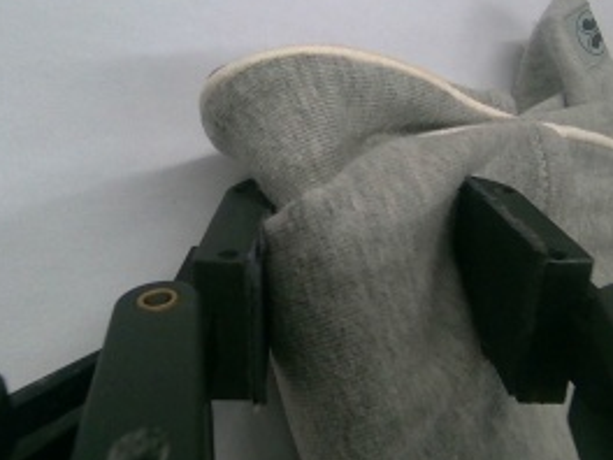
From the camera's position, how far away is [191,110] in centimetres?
12.3

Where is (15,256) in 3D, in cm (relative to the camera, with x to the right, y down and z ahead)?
(-5.5, 0.5, 9.6)

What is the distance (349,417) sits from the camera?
0.079m

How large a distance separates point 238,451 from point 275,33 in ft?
0.358

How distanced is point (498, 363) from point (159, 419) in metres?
0.056

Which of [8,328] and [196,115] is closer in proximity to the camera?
[8,328]

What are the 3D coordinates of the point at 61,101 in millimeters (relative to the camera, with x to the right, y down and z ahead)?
(-53, -28, 110)

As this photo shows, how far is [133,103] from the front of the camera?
117 millimetres

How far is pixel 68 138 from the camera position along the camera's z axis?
0.108 meters

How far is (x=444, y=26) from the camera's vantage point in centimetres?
18.2

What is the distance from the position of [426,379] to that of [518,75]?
141 mm

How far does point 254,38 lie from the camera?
0.458ft

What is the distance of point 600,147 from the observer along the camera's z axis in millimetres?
117

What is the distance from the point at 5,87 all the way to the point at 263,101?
0.061 m

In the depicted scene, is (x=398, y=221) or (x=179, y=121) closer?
(x=398, y=221)

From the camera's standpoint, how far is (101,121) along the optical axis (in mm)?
112

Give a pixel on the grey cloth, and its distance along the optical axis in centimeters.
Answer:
[358, 131], 9.1 centimeters

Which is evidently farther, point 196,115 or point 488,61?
point 488,61
